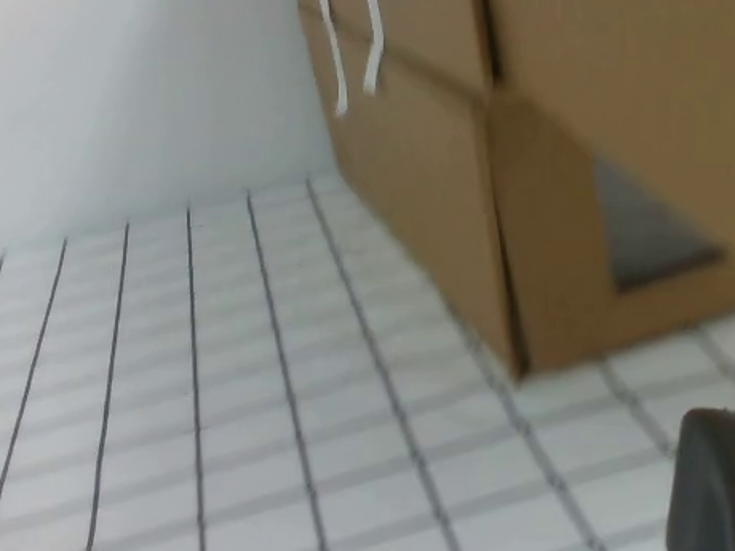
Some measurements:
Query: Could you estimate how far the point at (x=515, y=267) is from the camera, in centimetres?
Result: Around 39 centimetres.
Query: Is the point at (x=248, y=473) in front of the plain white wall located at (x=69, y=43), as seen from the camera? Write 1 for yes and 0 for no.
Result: 1
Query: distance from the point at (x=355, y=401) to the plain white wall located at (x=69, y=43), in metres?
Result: I get 0.34 metres.
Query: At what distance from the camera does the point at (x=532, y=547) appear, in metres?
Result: About 0.33 metres.
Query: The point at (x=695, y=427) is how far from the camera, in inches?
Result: Around 4 inches.
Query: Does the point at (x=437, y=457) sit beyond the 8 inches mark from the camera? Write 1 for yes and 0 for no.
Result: 1
